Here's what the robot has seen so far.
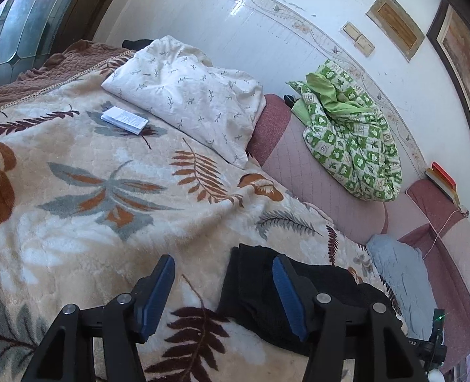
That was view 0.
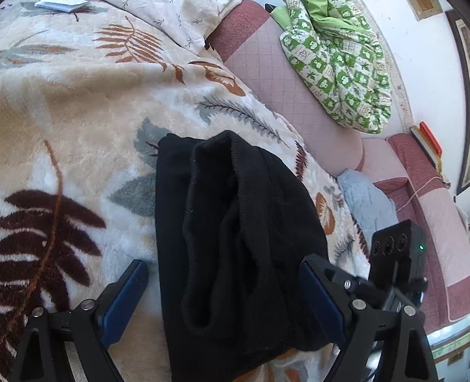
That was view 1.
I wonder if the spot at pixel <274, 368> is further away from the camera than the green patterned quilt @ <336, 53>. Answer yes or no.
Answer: no
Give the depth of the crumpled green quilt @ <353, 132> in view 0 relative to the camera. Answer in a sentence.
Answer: It's about 53.8 cm away.
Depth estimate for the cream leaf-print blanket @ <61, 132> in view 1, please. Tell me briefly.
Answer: Approximately 9.0 cm.
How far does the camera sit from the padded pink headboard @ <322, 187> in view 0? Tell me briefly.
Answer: Somewhere near 61.9 cm.
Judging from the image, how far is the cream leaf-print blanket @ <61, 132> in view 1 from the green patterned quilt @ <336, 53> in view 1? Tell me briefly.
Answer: Around 59.5 cm, point to point.
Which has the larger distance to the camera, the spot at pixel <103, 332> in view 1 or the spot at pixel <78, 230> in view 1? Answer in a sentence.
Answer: It's the spot at pixel <78, 230> in view 1.
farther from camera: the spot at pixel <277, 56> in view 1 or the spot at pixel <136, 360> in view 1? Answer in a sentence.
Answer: The spot at pixel <277, 56> in view 1 is deeper.
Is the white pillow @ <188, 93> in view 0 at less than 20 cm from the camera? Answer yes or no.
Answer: no
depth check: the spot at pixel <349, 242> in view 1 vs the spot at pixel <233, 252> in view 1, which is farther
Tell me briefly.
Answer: Farther: the spot at pixel <349, 242> in view 1
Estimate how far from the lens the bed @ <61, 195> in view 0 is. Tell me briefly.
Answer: Close to 15.1 cm.
